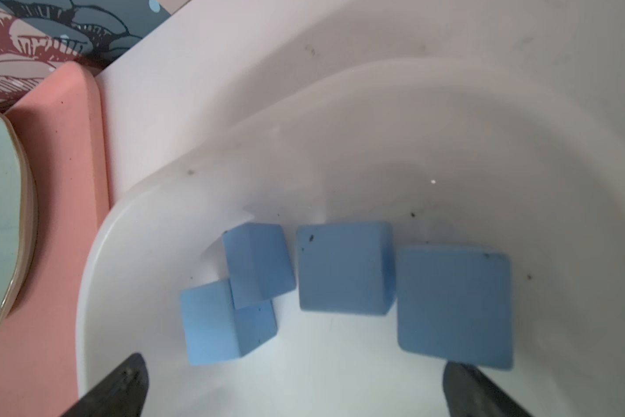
If the sky-blue wooden block near x=223, y=331 is dragged toward the narrow blue block near x=454, y=282, which side of the sky-blue wooden block near x=223, y=331 leads, right or left?
[a] left
[b] right
Answer: b
Compared with panning left, does panning the camera right carry more or less chance of the narrow blue block near x=454, y=282 blocking the middle of the view?
[a] more
[b] less
Answer: a
With x increasing rightward, is the step dx from the image centre to the pink tray near x=27, y=359 positive?
[a] yes
[b] no
Answer: b
